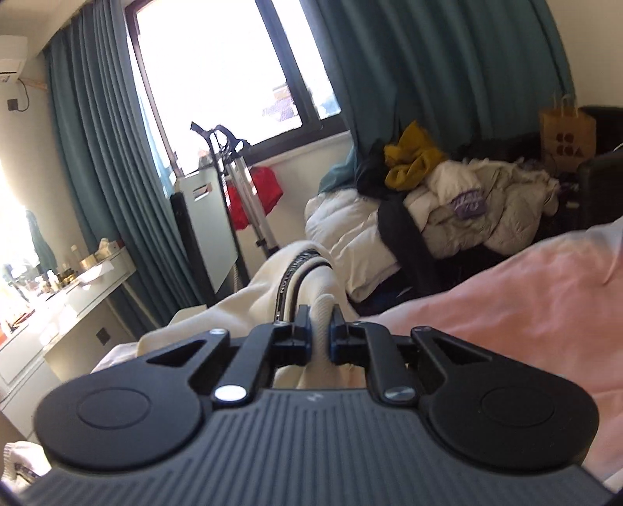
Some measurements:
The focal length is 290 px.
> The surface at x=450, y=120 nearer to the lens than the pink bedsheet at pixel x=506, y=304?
No.
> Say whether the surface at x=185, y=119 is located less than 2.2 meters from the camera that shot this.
Yes.
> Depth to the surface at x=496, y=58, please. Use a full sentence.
In camera coordinates, the surface at x=496, y=58 has a depth of 1038 millimeters.
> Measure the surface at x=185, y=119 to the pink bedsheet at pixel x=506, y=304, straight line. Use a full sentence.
The 3D distance between the surface at x=185, y=119 and the pink bedsheet at pixel x=506, y=304 comes to 1733 millimeters.
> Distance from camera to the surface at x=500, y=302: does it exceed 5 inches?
Yes.
